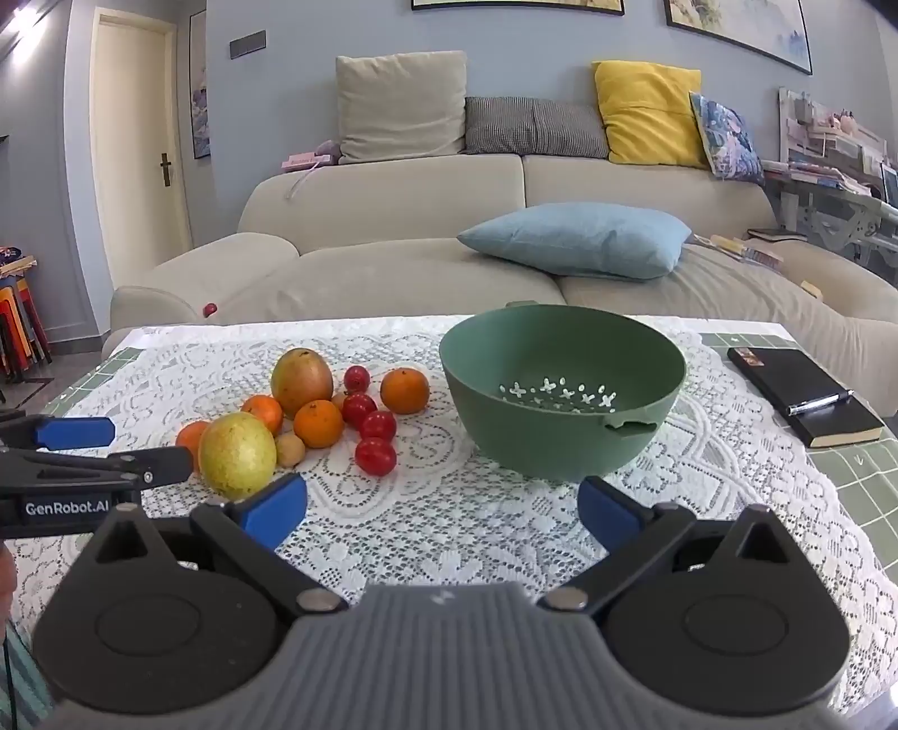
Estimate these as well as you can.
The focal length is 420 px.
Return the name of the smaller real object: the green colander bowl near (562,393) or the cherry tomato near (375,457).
the cherry tomato
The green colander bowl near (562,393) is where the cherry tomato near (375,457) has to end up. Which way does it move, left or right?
right
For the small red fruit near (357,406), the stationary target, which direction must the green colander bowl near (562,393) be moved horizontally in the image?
left
